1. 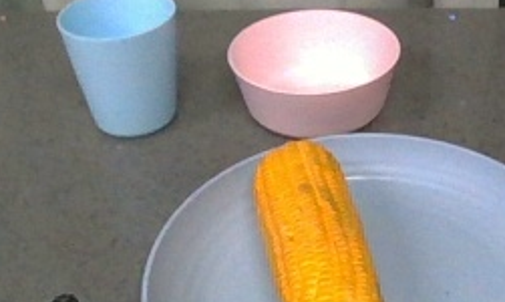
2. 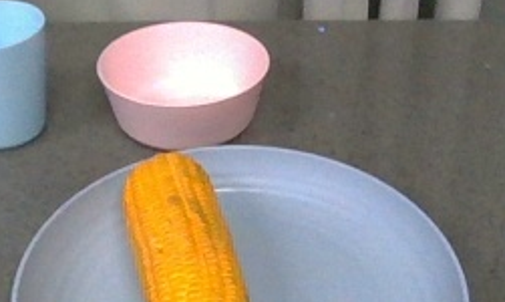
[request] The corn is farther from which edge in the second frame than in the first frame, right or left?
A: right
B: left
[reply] A
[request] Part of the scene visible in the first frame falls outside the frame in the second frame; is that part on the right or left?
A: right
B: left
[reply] B
